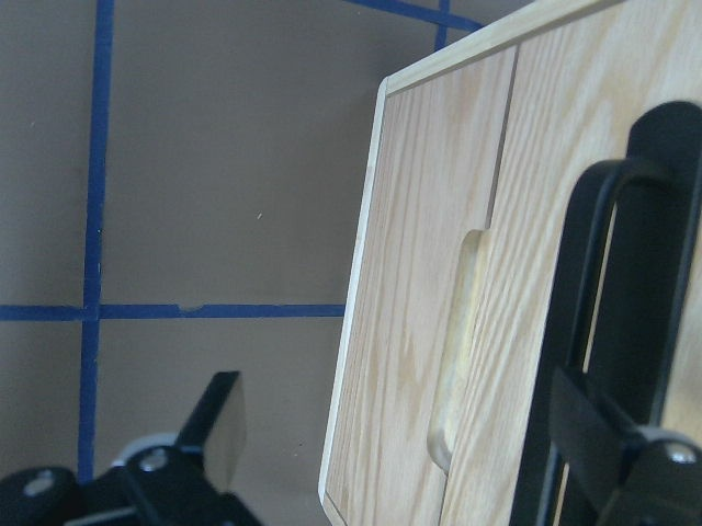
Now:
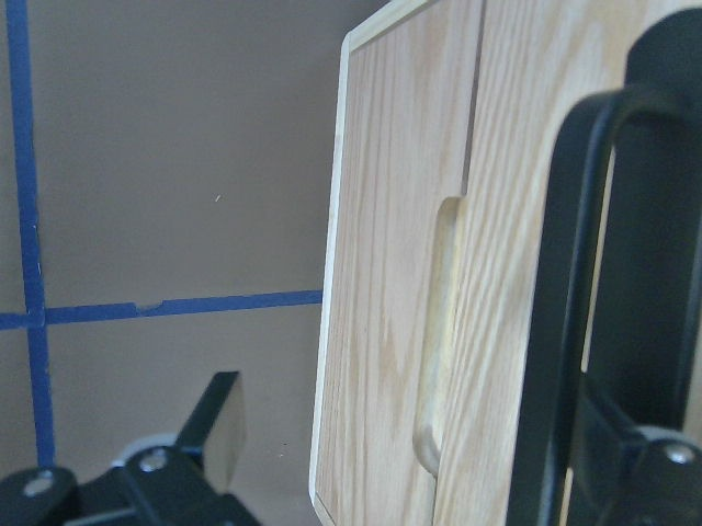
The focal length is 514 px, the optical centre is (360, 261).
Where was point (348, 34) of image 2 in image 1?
[385, 78]
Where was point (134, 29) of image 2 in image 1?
[200, 62]
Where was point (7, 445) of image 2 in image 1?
[54, 426]
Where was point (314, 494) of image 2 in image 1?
[323, 493]
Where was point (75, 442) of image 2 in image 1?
[113, 428]
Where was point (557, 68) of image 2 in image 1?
[573, 133]
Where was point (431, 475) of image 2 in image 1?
[443, 471]
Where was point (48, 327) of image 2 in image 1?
[101, 321]
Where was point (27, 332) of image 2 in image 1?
[82, 324]
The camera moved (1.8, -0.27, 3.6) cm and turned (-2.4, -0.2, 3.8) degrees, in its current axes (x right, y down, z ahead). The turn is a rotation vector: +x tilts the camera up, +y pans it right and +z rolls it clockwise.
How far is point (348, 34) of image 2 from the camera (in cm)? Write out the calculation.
Match in image 1: (385, 78)
Lens distortion: small
Corrected for the turn = (385, 78) rotated by (2.4, 0.2, -3.8) degrees = (374, 52)
Shift in x = 374 - 348 = 26 px
Pixels from centre = 374 - 360 = 14 px
Depth = (focal length * move right - pixels from centre * move ahead) / shift = (514 * 1.8 - 14 * 3.6) / 26 = (925.2 - 50.4) / 26 = 874.8 / 26 = 33.6 cm
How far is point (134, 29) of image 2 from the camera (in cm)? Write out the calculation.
Match in image 1: (200, 62)
Lens distortion: small
Corrected for the turn = (200, 62) rotated by (2.4, 0.2, -3.8) degrees = (186, 48)
Shift in x = 186 - 134 = 52 px
Pixels from centre = 186 - 360 = -174 px
Depth = (focal length * move right - pixels from centre * move ahead) / shift = (514 * 1.8 - (-174) * 3.6) / 52 = (925.2 - (-626.4)) / 52 = 1551.6 / 52 = 29.8 cm
